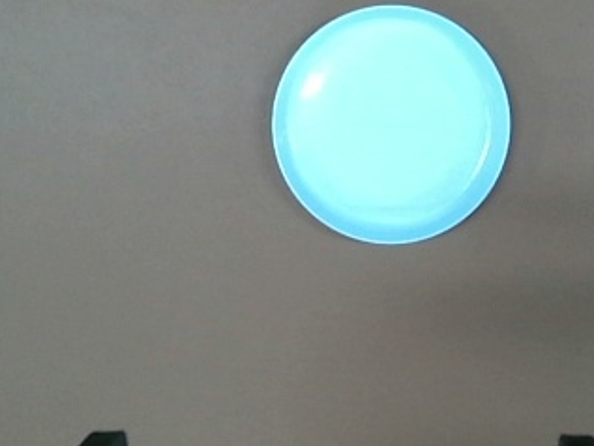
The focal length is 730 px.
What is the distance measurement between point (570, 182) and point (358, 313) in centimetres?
20.6

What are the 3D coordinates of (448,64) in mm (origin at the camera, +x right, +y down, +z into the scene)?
(120, -125, 560)

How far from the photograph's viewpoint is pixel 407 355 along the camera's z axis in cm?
60.7

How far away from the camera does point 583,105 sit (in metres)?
0.56

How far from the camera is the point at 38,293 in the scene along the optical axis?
0.63 metres

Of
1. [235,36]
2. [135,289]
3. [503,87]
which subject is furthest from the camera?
[135,289]

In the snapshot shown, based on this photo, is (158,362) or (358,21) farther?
(158,362)

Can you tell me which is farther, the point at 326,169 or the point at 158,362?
the point at 158,362

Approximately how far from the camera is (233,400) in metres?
0.63

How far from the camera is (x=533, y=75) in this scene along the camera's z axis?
0.56 metres

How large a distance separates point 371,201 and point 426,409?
7.26 inches

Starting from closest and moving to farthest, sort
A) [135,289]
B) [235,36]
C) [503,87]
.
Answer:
1. [503,87]
2. [235,36]
3. [135,289]

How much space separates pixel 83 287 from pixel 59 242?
1.65 inches

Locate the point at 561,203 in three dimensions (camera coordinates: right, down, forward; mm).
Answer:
(217, -16, 576)

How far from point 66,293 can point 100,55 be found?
0.646ft

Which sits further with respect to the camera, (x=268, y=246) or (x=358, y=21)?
(x=268, y=246)

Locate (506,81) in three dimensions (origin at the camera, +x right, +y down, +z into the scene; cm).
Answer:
(16.9, -11.4, 56.7)

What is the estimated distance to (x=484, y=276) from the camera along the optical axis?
591 mm

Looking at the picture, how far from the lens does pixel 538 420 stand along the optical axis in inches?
23.76

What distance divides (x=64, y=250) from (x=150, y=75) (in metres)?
0.16

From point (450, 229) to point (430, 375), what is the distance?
0.412 ft

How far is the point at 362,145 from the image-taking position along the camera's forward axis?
0.58m

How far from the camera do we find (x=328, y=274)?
0.60 meters
